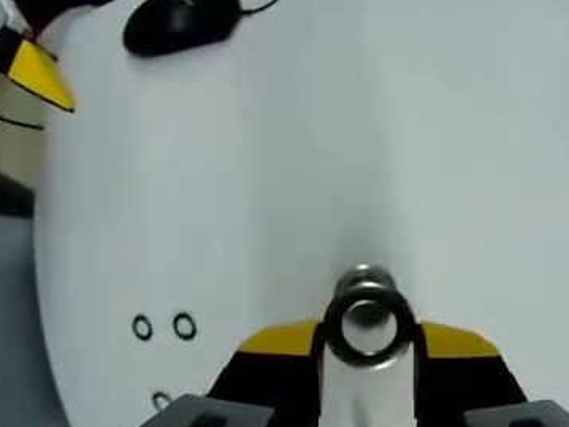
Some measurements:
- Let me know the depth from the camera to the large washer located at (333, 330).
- 131 millimetres
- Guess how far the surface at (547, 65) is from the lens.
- 184 millimetres
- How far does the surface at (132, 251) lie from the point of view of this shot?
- 227 millimetres
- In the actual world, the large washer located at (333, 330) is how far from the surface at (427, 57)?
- 192 millimetres
